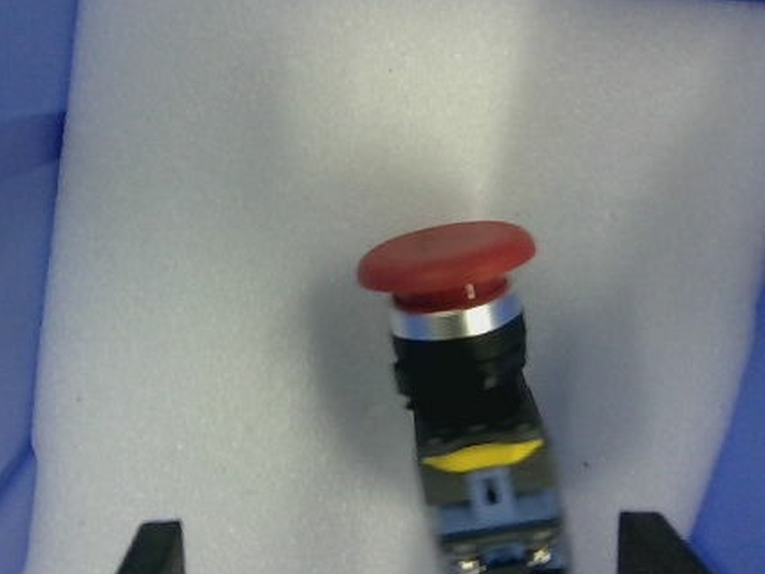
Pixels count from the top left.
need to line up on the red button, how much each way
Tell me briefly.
That's 0.010 meters to the right and 0.051 meters up.
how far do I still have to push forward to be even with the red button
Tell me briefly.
0.018 meters from the fingertips.
